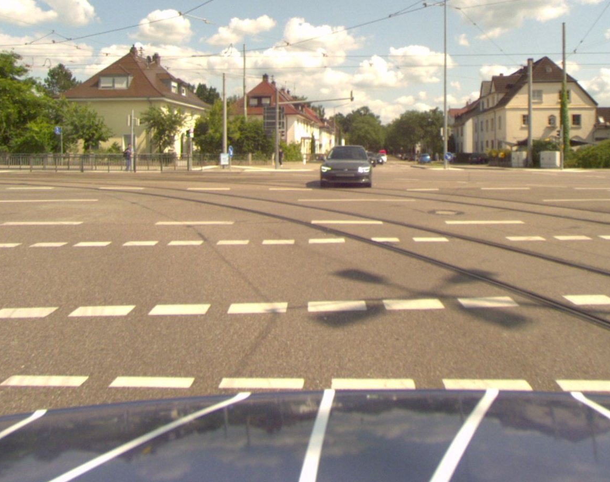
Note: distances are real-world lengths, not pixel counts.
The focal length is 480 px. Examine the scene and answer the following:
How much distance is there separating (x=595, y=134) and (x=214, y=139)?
146 feet

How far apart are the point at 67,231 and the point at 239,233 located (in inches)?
130

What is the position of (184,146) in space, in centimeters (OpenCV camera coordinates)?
(-1230, -977, 4934)

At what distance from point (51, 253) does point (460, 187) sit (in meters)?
13.4

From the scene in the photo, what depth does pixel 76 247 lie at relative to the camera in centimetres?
813

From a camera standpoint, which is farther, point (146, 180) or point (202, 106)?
point (202, 106)

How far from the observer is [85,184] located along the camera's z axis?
1911 cm

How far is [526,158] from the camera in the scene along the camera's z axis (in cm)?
4276

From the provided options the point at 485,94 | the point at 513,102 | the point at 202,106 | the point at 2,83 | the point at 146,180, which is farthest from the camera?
the point at 485,94

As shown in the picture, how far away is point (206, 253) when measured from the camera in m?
7.48

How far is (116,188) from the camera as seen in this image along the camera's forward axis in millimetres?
17589

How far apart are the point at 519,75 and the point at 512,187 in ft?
174

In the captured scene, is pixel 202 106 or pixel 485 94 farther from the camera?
pixel 485 94

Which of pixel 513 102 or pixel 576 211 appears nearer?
pixel 576 211

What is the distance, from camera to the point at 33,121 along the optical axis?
4046 cm

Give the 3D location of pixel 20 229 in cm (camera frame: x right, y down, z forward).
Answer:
(-543, -27, 969)

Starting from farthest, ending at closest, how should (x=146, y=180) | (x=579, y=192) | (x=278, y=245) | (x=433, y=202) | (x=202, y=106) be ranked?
(x=202, y=106) → (x=146, y=180) → (x=579, y=192) → (x=433, y=202) → (x=278, y=245)

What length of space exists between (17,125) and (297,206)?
3846 cm

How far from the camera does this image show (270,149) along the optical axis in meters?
48.2

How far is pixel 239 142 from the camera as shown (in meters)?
45.0

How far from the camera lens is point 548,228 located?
881 cm

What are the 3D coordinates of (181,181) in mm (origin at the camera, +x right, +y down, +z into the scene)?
(-5180, -2589, 20607)

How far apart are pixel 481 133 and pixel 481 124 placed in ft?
4.85
